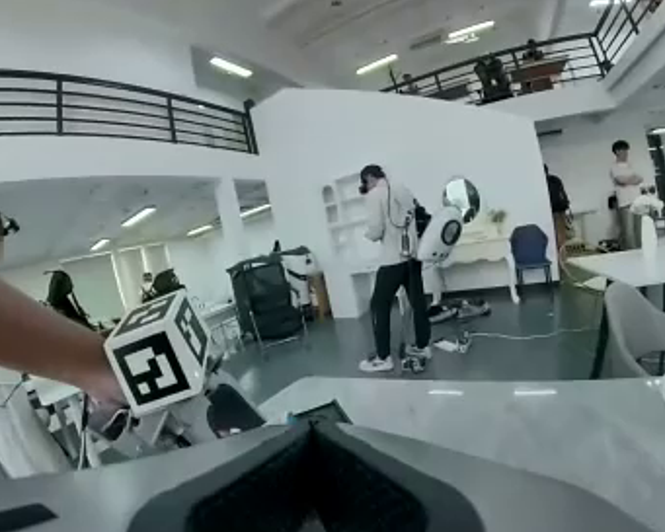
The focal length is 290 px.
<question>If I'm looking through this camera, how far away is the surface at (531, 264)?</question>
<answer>The surface at (531, 264) appears at a camera distance of 3138 millimeters.</answer>
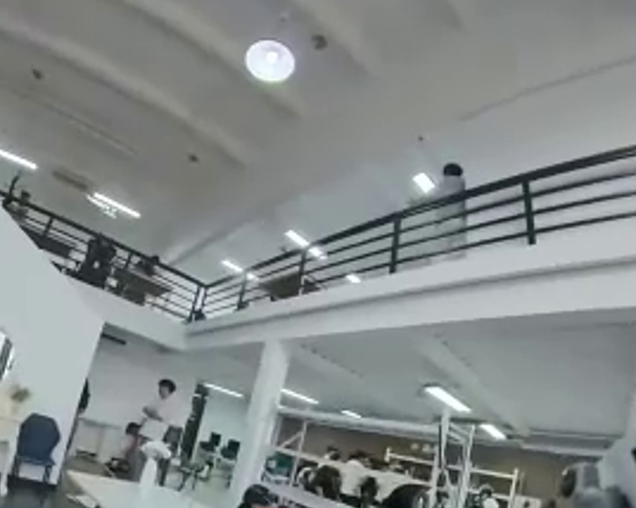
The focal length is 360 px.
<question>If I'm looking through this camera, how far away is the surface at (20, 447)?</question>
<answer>The surface at (20, 447) appears at a camera distance of 2313 millimeters.</answer>
